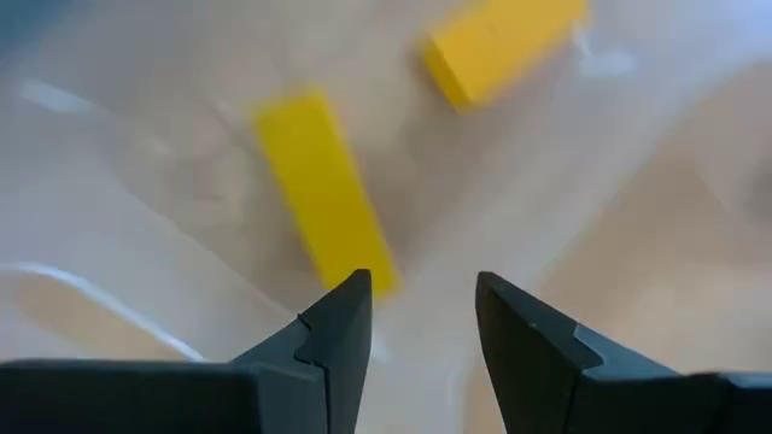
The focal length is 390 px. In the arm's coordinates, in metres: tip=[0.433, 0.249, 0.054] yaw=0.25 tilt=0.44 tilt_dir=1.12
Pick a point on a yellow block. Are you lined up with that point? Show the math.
Yellow block: pixel (296, 127)
Spot straight below the gripper: (388, 271)
Offset right in the picture ≈ -0.033 m
Offset up in the picture ≈ 0.051 m
Picture right, in the arm's axes = (cos(yaw), sin(yaw)) = (cos(0.25), sin(0.25)) = (0.969, 0.247)
Picture up, in the arm's axes = (-sin(yaw), cos(yaw)) = (-0.247, 0.969)
Move = offset right × picture right + offset up × picture up = -0.033 × (0.969, 0.247) + 0.051 × (-0.247, 0.969) = (-0.045, 0.041) m
New position = tip + move = (0.433, 0.249) + (-0.045, 0.041) = (0.388, 0.290) m
Length of the move = √((-0.045)² + 0.041²) = 0.061 m
Lined up (within 0.02 m)? 0.061 ≥ 0.02, so no
